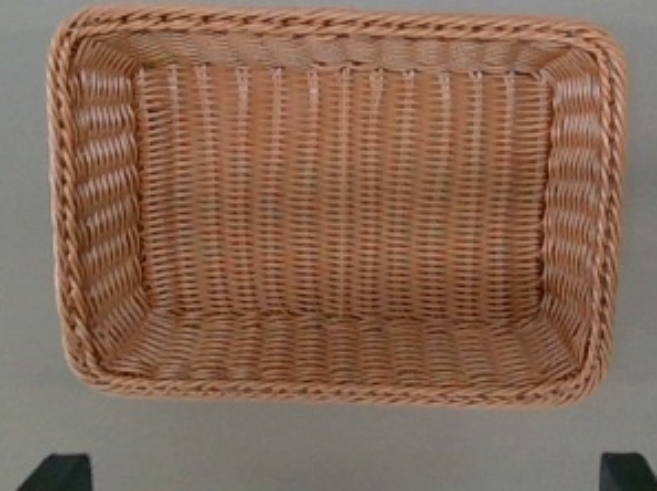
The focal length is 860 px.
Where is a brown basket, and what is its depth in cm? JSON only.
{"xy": [315, 204], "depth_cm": 57.4}
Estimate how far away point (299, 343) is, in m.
0.568
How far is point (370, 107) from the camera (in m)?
0.563
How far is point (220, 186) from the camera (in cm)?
57.2
